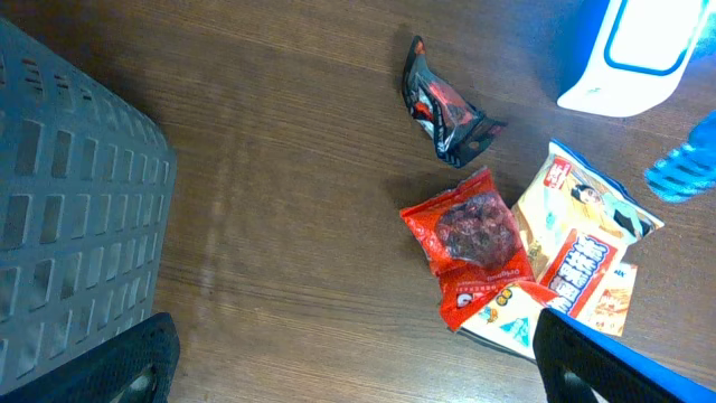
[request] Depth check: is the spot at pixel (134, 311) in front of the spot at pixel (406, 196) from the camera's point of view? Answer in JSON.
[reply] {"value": true}
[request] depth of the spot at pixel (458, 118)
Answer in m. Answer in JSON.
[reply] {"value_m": 0.373}
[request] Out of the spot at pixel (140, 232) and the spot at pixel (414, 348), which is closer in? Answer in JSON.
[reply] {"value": "spot at pixel (140, 232)"}
